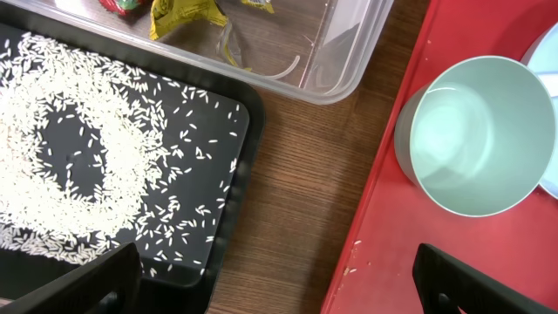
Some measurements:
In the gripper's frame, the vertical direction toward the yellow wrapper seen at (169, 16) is up.
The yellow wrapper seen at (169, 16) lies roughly 16.4 cm from the fingertips.
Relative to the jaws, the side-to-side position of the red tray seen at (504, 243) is 22.1 cm right.
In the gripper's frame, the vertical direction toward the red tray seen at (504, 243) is down.
